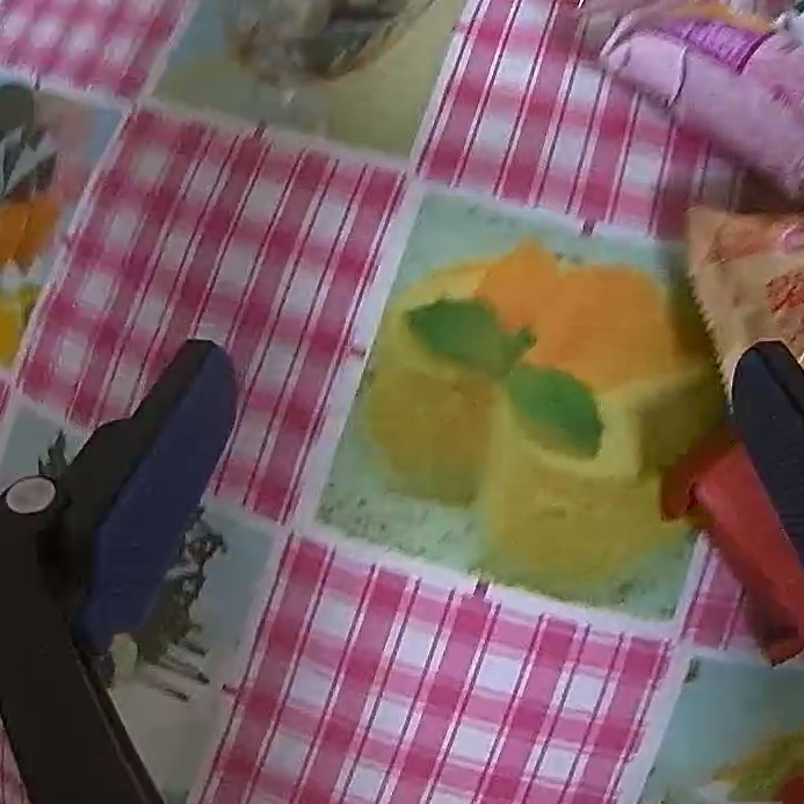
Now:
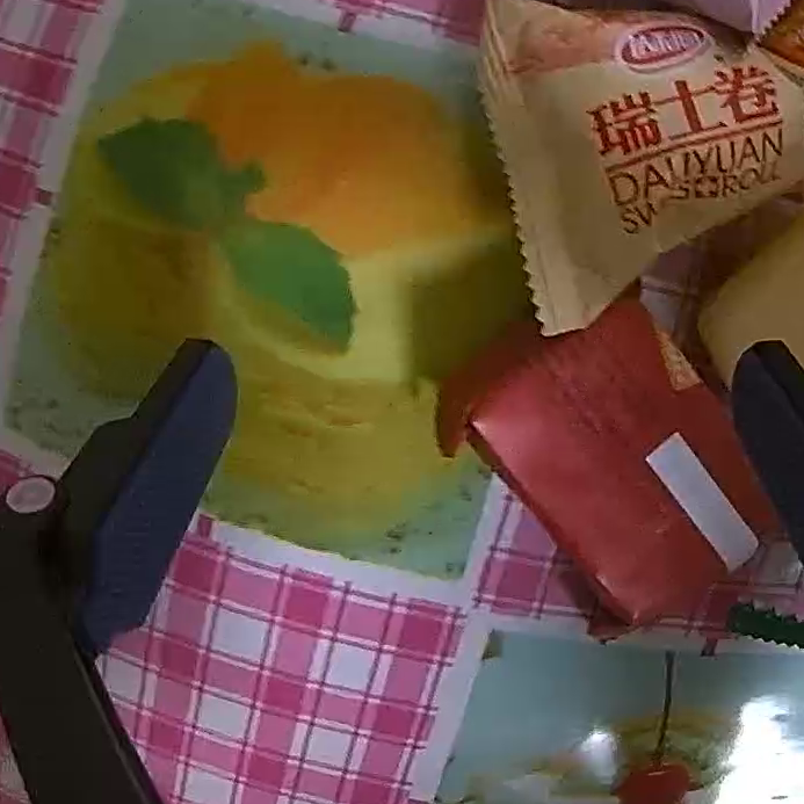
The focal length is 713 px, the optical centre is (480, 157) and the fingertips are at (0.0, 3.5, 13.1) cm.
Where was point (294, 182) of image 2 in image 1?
[555, 341]
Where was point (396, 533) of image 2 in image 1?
[625, 586]
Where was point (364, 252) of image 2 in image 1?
[608, 387]
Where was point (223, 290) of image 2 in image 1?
[504, 417]
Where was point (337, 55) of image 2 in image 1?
[582, 252]
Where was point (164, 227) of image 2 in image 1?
[457, 375]
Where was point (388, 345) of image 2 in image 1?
[624, 451]
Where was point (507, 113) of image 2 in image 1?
[708, 289]
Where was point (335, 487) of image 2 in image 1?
[582, 554]
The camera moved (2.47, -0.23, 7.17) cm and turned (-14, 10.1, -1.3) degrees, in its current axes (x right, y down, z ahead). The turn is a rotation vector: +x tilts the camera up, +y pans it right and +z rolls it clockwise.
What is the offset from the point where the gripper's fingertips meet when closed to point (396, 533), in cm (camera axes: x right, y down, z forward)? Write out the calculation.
Same point in image 1: (625, 586)
Lens distortion: too large to triangulate
Depth: about 13.9 cm
Right of the camera: about -1.8 cm
Down from the camera: about 8.2 cm
Offset = (right, down, depth) - fingertips = (-1.8, 8.2, 13.9) - (0.0, 3.5, 13.1) = (-1.8, 4.7, 0.8) cm
Between the fingers? no
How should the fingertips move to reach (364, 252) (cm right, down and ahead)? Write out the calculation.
Same point in image 1: (608, 387)
Lens distortion: too large to triangulate
Depth: about 15.1 cm
Right of the camera = (x - centre x) * depth / focal length = (364 - 480) * 15.1 / 713 = -2.5 cm
Down from the camera = (y - centre y) * depth / focal length = (252 - 157) * 15.1 / 713 = 2.0 cm
Offset = (right, down, depth) - fingertips = (-2.5, 2.0, 15.1) - (0.0, 3.5, 13.1) = (-2.5, -1.5, 2.0) cm
Between the fingers? no
